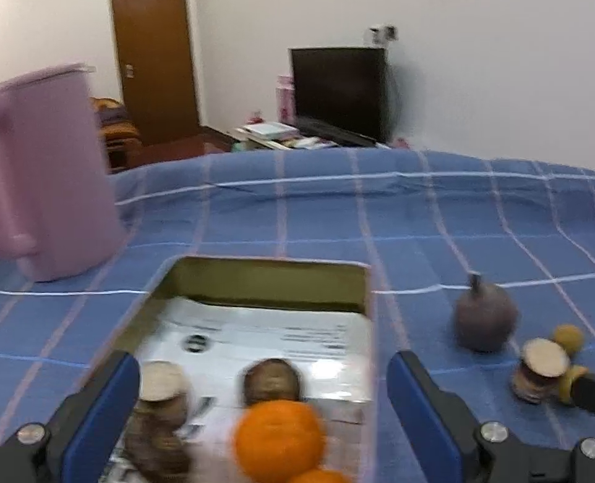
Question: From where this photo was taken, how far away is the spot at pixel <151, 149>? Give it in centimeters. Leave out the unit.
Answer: 390.9

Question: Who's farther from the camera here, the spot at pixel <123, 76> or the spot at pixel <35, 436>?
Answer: spot at pixel <123, 76>

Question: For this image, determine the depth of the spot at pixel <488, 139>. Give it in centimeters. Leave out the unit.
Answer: 129.2

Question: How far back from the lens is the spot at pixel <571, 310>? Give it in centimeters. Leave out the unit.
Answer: 26.8

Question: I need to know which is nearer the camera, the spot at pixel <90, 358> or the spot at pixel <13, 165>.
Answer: spot at pixel <90, 358>

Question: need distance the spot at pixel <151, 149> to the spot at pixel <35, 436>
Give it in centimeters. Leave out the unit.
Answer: 428.7

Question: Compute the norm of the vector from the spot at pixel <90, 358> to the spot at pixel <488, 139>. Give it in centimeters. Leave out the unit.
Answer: 146.4

